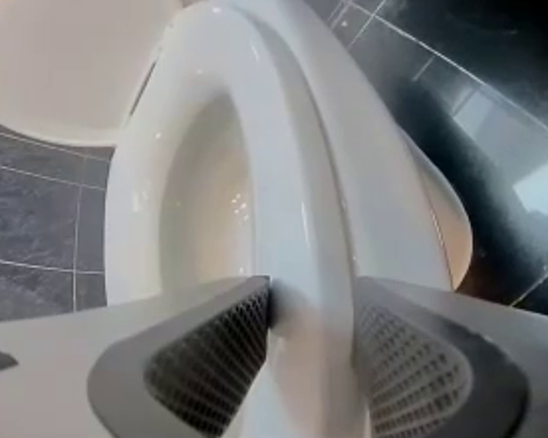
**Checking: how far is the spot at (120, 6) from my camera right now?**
~0.287 m

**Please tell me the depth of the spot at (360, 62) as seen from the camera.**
~0.571 m

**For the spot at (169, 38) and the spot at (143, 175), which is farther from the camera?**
The spot at (143, 175)

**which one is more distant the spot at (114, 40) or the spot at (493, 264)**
The spot at (493, 264)

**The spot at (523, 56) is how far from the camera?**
~0.320 m

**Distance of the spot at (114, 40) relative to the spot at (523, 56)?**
~0.599 m

